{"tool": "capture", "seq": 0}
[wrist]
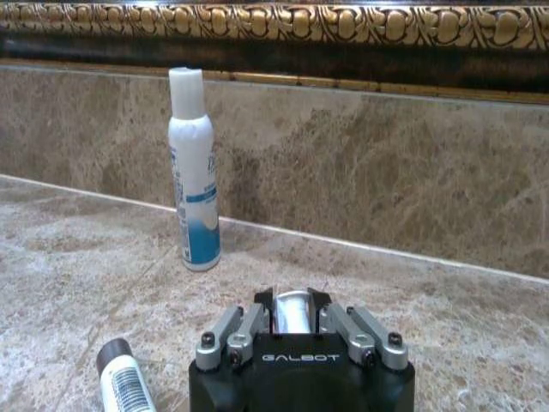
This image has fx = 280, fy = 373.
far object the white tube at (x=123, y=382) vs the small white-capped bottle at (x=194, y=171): The small white-capped bottle.
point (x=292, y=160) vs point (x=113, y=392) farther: Point (x=292, y=160).
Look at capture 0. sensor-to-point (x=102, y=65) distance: 32.6 cm.
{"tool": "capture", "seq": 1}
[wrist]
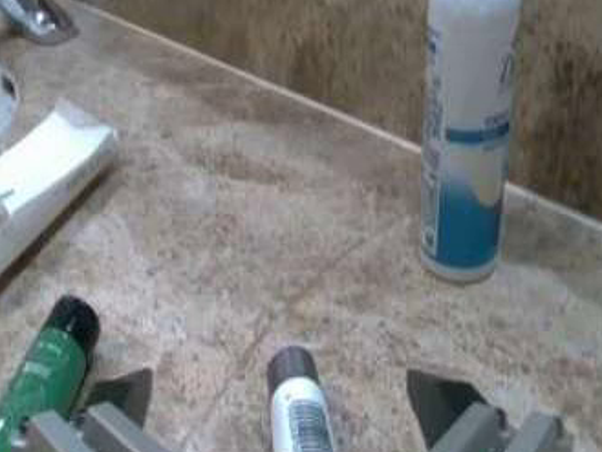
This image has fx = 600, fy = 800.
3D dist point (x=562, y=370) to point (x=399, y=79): 17.9 cm.
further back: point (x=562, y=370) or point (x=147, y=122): Point (x=147, y=122).
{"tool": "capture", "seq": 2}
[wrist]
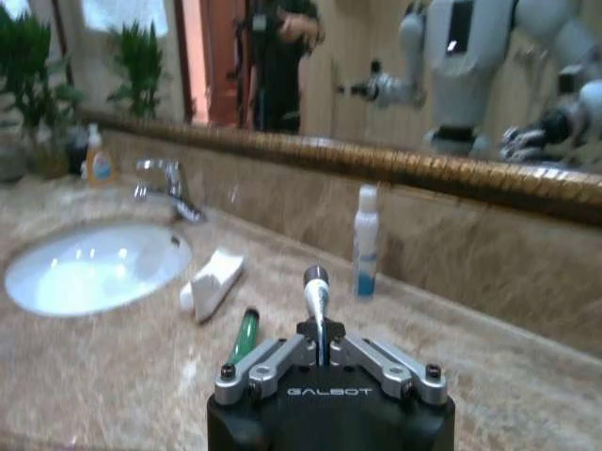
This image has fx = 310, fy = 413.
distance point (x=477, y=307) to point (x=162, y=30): 177.1 cm.
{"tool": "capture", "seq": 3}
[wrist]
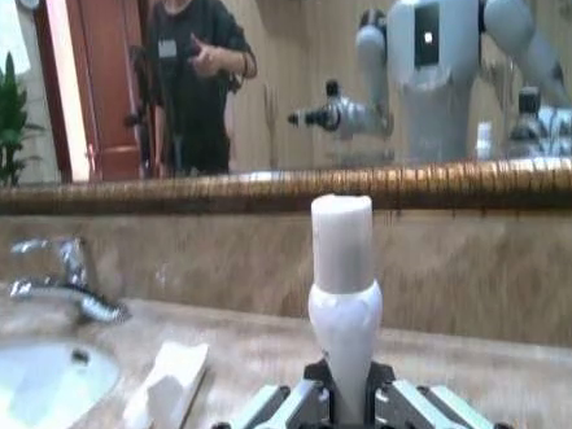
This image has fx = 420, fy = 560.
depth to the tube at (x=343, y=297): 19.5 cm.
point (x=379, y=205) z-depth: 56.8 cm.
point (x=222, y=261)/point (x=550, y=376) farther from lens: Point (x=222, y=261).
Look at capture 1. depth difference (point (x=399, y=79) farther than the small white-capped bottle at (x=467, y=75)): 12.8 cm.
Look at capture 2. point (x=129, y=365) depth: 40.7 cm.
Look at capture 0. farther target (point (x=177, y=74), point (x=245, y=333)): Point (x=177, y=74).
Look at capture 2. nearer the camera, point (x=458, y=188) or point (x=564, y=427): Point (x=564, y=427).
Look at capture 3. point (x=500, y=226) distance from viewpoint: 49.5 cm.
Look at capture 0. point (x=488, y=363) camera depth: 20.6 cm.
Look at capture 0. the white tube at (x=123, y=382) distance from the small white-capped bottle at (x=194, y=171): 12.9 cm.
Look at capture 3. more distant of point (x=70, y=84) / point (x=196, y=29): Point (x=70, y=84).
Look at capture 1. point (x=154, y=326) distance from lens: 29.2 cm.
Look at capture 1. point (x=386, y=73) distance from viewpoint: 39.5 cm.
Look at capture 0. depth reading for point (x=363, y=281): 26.9 cm.
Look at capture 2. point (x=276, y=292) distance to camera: 54.0 cm.
